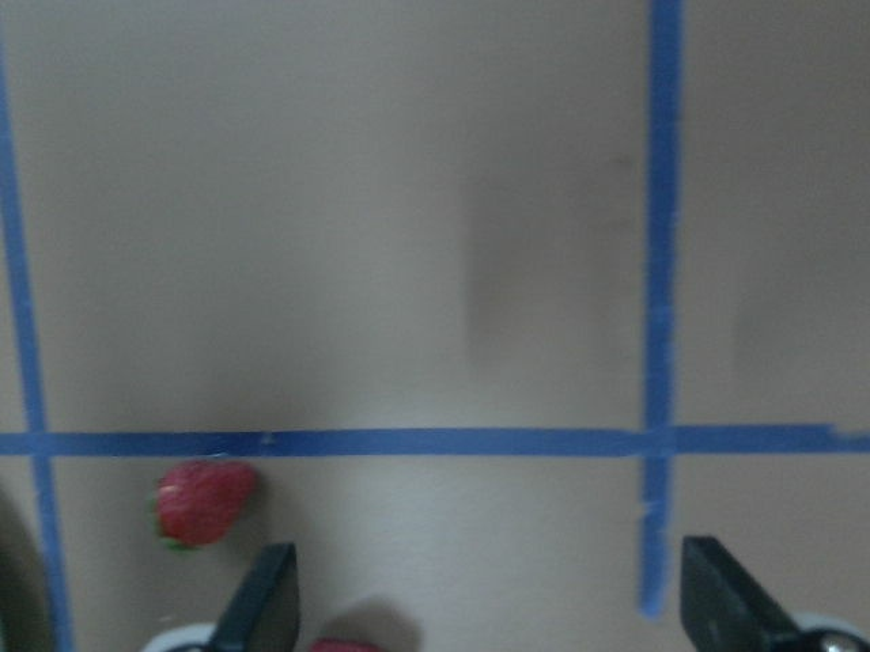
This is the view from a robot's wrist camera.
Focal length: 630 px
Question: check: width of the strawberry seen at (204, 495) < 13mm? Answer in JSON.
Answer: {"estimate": false}

